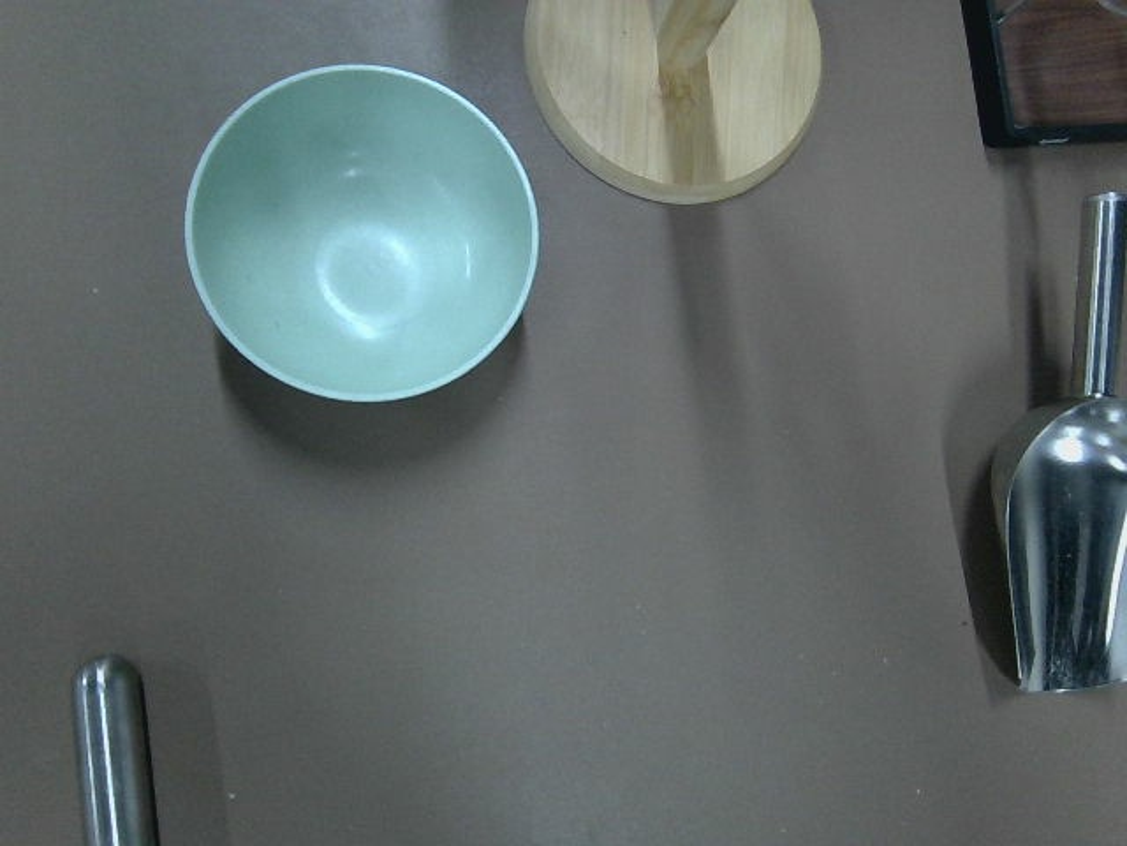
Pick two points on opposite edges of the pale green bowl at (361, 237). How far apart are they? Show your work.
Actual size ≈ 13.3 cm
Edge pixels: (185, 232), (537, 232)
Apparent size = 537 - 185 = 352 px
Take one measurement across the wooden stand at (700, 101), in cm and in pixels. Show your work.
Actual size ≈ 13.6 cm
Edge pixels: (537, 101), (814, 101)
Apparent size = 814 - 537 = 277 px
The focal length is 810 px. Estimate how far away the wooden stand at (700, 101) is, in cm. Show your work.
Depth = focal length * actual size / apparent size = 810 * 13.6 / 277 = 39.8 cm
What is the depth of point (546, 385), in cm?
37.7
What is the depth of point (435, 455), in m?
0.367
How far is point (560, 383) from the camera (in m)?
0.378
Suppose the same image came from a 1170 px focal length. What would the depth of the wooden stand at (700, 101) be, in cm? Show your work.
Depth = focal length * actual size / apparent size = 1170 * 13.6 / 277 = 57.4 cm
